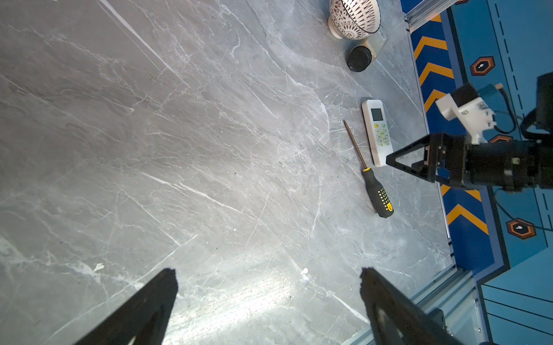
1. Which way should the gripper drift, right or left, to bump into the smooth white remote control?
Right
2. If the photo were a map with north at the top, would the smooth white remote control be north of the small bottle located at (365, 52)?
No
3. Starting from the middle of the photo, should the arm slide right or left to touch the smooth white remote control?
Right
